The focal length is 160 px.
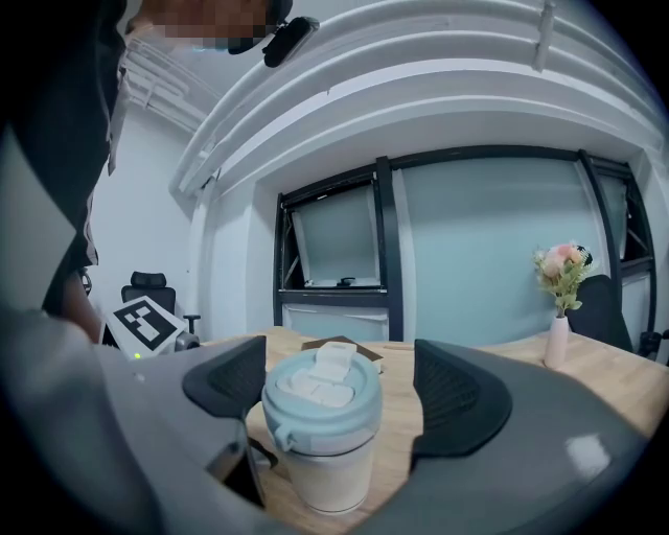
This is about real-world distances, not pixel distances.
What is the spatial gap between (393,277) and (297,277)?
2.989 feet

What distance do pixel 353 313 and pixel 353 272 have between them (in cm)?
38.2

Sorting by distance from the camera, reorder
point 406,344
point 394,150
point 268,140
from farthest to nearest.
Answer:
point 268,140 > point 394,150 > point 406,344

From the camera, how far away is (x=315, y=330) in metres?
1.141

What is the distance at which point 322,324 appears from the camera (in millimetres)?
1117

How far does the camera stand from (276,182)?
115.2cm

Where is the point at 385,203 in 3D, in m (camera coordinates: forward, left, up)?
(0.886, -0.289, 0.374)

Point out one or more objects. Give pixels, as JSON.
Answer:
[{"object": "lid", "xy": [319, 401]}]

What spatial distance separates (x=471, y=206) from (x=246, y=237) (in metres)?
1.520

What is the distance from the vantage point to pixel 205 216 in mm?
1244

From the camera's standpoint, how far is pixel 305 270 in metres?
1.467

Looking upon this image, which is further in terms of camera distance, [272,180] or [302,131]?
[272,180]

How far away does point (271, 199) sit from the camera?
1.258 metres

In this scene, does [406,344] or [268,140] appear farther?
[268,140]

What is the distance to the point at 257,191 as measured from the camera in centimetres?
113.1

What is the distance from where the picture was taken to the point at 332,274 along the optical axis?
136.8cm

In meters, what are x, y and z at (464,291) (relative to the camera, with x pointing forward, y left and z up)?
(0.739, -0.716, -0.143)

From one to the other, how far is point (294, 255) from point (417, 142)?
1.284m
